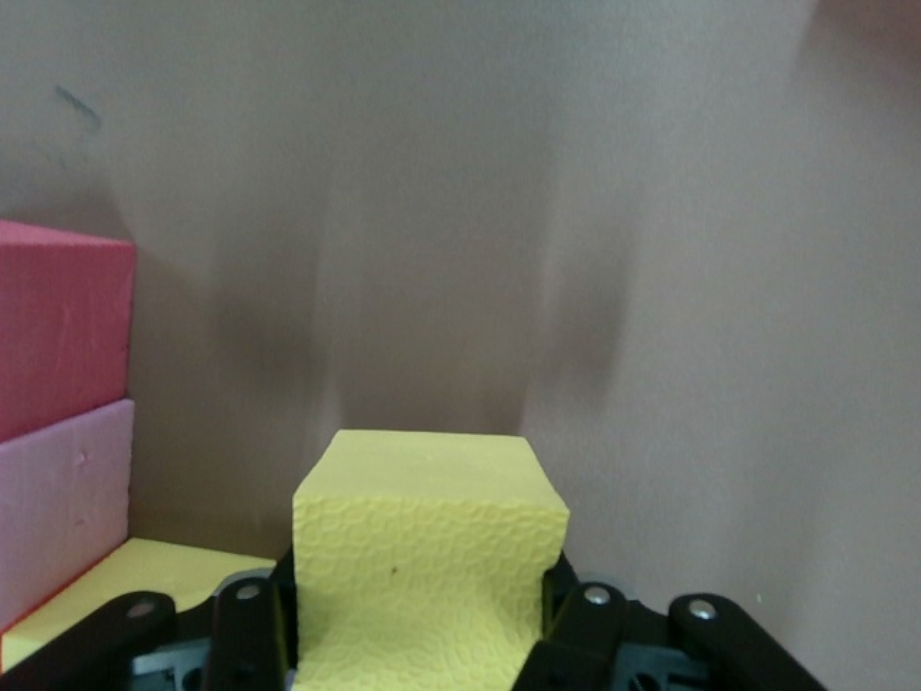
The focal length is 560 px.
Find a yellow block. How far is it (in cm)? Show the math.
Pixel: (429, 536)
Opposite edges: (295, 560), (554, 560)
Apparent size = 554 − 295 = 259 px
Real size ≈ 5.7 cm
Depth = focal length × real size ÷ apparent size = 560 × 5.7 ÷ 259 = 12.3 cm
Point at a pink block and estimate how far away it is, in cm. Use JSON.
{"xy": [65, 281], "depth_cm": 17.6}
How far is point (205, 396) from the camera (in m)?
0.213
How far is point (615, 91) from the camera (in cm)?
18.3
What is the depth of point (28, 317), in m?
0.165
